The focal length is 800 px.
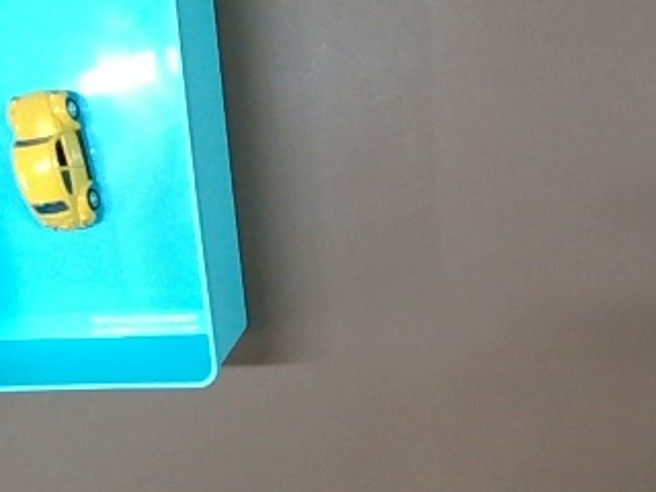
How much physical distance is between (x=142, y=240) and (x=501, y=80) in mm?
310

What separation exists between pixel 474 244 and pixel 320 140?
0.14 meters

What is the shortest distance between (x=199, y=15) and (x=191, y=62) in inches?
1.74

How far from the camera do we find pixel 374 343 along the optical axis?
64.0 centimetres

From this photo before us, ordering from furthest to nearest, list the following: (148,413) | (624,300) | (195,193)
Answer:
(148,413) → (624,300) → (195,193)

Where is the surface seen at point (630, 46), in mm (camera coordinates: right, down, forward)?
(221, -147, 561)

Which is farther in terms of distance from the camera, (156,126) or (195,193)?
(156,126)

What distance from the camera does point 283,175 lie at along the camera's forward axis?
2.074 feet

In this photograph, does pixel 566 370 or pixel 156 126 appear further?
pixel 156 126

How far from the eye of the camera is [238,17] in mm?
619

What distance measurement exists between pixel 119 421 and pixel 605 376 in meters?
0.41

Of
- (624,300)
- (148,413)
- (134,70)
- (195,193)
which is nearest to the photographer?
(195,193)

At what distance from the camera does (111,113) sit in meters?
0.66

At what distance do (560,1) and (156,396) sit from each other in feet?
1.48

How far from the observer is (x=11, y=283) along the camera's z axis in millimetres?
697

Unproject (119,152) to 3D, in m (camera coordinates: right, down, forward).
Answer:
(-0.159, -0.072, 0.661)

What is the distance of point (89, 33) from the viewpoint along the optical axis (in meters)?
0.65

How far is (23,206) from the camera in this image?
684mm

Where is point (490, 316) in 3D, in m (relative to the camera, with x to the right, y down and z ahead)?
(0.129, 0.056, 0.616)

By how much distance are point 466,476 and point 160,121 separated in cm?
37.4

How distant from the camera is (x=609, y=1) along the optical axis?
560mm

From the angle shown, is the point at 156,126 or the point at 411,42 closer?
the point at 411,42

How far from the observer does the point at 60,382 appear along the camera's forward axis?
0.60 metres
